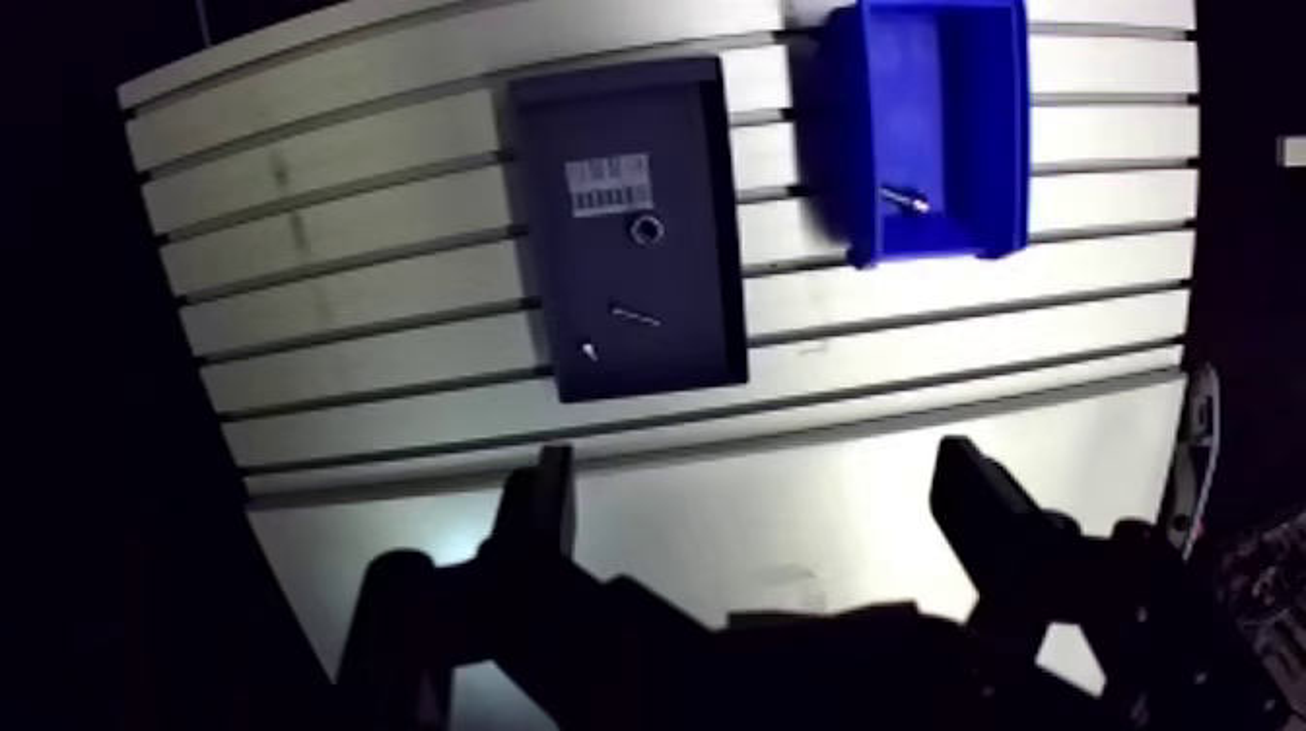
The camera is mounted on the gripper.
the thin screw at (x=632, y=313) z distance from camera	485 mm.
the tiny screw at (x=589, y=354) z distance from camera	496 mm.
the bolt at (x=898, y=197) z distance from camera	452 mm.
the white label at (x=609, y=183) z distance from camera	453 mm.
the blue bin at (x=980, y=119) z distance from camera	410 mm.
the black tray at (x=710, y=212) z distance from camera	460 mm.
